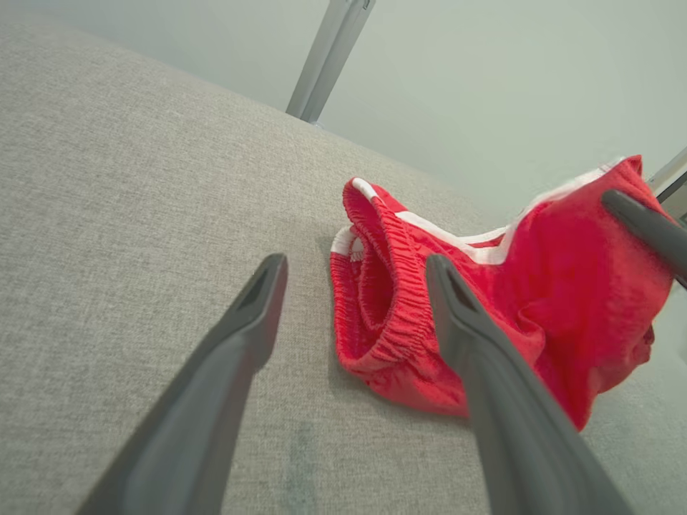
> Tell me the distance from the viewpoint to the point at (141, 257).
16.7 centimeters.
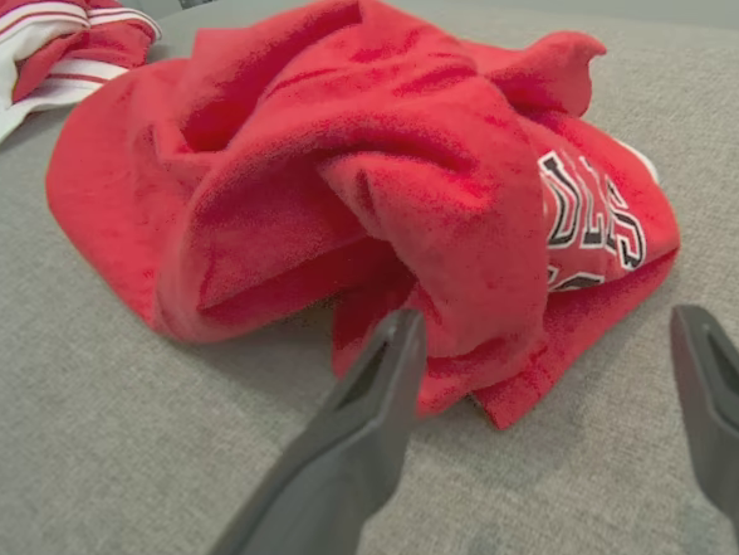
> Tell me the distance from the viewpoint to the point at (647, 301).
17.0 centimeters.
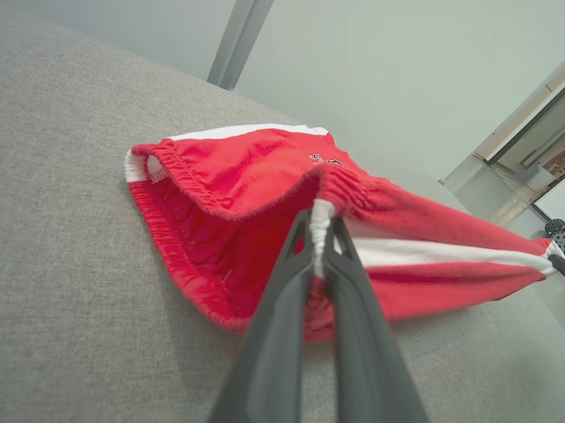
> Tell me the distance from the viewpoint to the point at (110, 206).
18.6 centimeters.
